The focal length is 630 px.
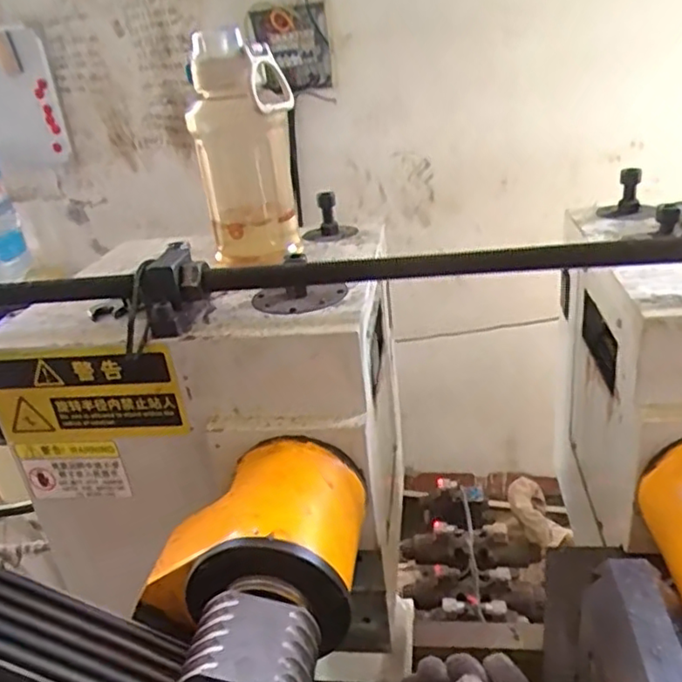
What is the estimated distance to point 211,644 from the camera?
0.41m

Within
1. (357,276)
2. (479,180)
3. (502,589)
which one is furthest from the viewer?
(479,180)

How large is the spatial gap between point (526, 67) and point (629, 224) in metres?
0.98

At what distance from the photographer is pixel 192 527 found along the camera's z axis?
1.736ft

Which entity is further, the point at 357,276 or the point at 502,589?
the point at 502,589

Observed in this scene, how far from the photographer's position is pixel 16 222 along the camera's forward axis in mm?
1729

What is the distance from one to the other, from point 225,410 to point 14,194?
4.576 feet

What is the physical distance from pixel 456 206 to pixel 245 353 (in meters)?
1.27

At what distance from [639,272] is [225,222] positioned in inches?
16.28

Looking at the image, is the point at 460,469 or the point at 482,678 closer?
the point at 482,678

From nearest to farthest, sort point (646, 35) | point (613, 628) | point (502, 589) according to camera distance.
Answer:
point (613, 628), point (502, 589), point (646, 35)

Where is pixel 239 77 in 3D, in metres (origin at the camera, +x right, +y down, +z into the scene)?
(-0.092, -0.240, 0.571)

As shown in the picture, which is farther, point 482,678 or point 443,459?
point 443,459

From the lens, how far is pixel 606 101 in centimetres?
153.6

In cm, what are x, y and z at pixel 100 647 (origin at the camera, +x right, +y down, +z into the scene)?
(-17.0, 21.7, 44.3)

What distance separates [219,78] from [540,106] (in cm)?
120.8

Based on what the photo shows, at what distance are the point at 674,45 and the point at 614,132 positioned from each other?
0.22 meters

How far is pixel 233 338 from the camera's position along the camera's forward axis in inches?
22.33

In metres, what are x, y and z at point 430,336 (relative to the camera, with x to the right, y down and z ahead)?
(0.251, -0.013, 1.763)

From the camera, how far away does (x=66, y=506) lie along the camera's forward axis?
2.204 feet

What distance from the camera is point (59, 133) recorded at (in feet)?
5.08

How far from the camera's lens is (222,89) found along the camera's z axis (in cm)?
59.5

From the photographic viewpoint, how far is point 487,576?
1271 mm
